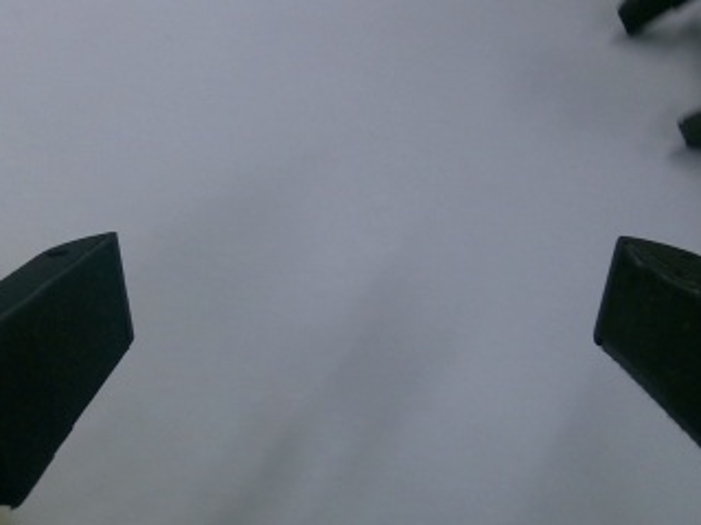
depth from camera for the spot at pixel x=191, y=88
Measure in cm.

Approximately 26.0 cm.

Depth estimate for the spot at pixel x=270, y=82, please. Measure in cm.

Approximately 26.2 cm.

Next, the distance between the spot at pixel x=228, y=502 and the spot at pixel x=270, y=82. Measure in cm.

Approximately 20.9 cm.

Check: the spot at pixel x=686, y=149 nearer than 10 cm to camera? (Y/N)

N.

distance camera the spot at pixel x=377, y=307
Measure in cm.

Approximately 19.2 cm.

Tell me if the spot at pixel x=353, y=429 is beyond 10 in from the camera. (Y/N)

N.

